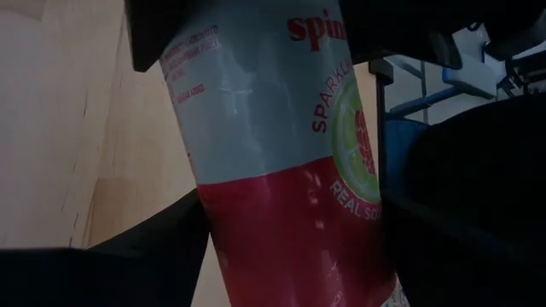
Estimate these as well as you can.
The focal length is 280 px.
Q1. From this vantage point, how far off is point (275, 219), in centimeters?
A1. 7.6

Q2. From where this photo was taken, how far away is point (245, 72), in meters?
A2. 0.071

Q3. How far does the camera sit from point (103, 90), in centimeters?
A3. 20.5

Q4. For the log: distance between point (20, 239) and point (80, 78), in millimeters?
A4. 113

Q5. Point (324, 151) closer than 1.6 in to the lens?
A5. nope

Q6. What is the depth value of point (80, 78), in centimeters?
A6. 19.7

